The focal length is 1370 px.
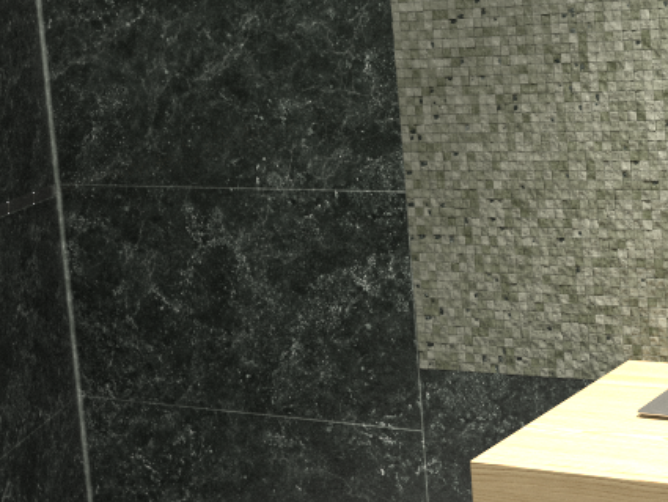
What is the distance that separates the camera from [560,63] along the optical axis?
9.19 feet

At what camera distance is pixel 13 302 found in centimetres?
344

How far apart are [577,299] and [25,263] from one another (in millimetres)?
1370

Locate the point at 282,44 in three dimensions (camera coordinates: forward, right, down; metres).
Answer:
(3.22, -0.11, -0.47)

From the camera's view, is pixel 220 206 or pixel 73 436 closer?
pixel 220 206

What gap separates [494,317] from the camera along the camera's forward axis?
302cm

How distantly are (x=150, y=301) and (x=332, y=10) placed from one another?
93 centimetres

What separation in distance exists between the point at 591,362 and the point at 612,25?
0.72m

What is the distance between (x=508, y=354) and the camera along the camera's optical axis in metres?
3.01

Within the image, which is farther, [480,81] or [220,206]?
[220,206]

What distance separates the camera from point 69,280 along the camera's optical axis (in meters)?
3.76

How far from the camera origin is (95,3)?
3530mm

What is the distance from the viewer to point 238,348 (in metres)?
3.47

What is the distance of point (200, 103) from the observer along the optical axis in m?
3.40

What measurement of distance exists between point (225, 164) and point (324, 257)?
339 millimetres

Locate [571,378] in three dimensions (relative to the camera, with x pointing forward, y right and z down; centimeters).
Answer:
(293, 50, 28)

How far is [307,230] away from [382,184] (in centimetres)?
24

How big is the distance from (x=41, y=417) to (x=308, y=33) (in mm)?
1155

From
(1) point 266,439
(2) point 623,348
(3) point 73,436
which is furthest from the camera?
(3) point 73,436

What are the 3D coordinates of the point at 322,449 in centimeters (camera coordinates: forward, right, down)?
(337, -2, 47)

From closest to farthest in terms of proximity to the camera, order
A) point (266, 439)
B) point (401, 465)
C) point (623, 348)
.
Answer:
point (623, 348) < point (401, 465) < point (266, 439)

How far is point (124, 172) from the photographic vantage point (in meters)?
3.58
